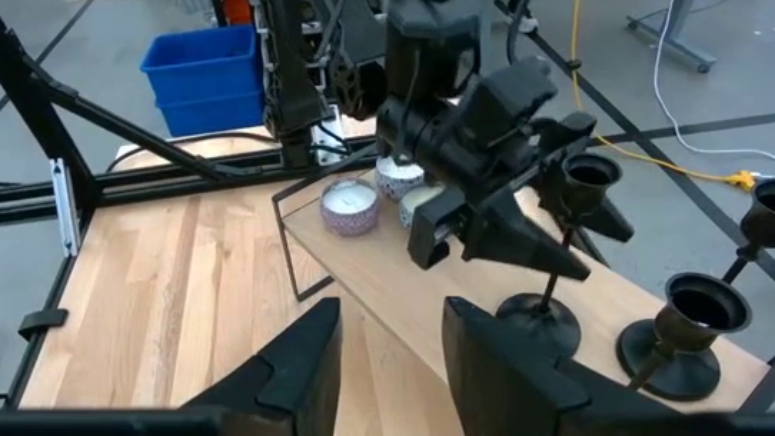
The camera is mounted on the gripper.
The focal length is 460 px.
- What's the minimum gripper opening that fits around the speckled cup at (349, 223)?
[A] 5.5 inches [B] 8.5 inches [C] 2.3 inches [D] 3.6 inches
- [C]
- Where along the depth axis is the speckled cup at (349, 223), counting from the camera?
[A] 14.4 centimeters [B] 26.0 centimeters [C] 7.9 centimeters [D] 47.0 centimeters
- [D]
